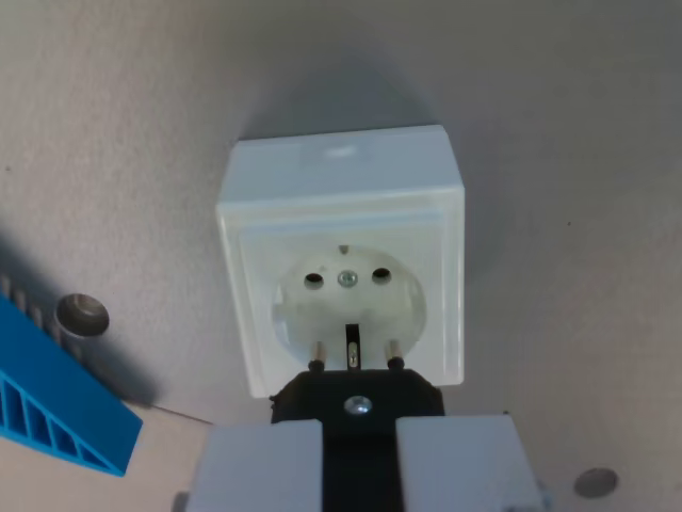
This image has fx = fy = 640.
Prompt: What distance separates pixel [409, 161] from the camera? Give it in centimetres.
Response: 16.8 cm

Prompt: what is distance of pixel [169, 177] to the camera
Give it in centimetres.
Response: 19.9 cm

Prompt: Find which of pixel [485, 43] and pixel [531, 457] lies farther from the camera.
Response: Pixel [531, 457]

